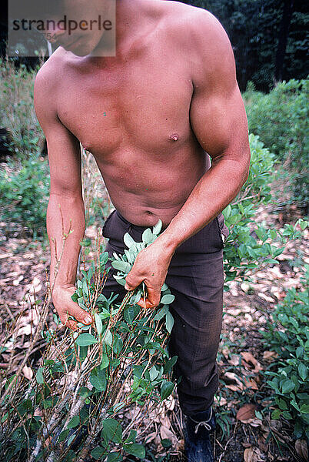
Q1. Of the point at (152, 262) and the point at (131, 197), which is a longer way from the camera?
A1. The point at (131, 197)

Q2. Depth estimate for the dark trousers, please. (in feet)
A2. Around 5.3 feet

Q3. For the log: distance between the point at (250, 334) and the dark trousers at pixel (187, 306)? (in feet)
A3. Around 3.1 feet

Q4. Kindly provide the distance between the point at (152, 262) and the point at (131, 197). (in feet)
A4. Around 1.3 feet

